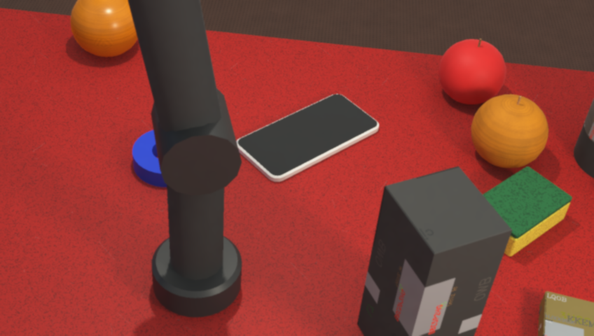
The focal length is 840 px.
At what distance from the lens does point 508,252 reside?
81.2 cm

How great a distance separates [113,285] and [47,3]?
1864 mm

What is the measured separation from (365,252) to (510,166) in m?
0.197

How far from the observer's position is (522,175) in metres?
0.856

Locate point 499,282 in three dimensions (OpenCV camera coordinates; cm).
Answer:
(19.1, 10.8, 79.1)

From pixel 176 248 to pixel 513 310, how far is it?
0.313 meters

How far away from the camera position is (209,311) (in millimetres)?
729

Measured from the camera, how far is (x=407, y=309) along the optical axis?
640 millimetres

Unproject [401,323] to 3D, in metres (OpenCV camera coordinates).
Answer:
(0.082, 0.122, 0.656)

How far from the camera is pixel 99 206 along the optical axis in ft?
2.708

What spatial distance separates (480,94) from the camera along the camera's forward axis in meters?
0.952

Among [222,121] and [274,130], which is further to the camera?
[274,130]

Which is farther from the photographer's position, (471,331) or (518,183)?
(518,183)

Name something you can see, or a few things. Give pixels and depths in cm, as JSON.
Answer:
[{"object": "sponge", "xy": [527, 206], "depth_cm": 82.3}, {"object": "box", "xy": [432, 257], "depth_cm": 58.3}, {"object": "phone", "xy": [306, 137], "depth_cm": 91.2}]

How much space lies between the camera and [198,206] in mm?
661

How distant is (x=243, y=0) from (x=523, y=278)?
1.873 meters

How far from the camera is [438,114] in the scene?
3.191ft

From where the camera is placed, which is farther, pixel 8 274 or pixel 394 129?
pixel 394 129
